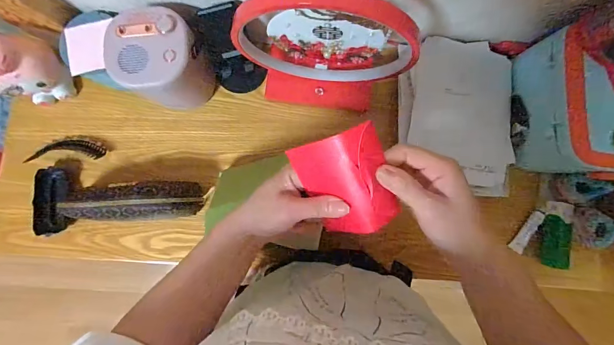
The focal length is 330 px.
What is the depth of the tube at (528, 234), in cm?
55.6
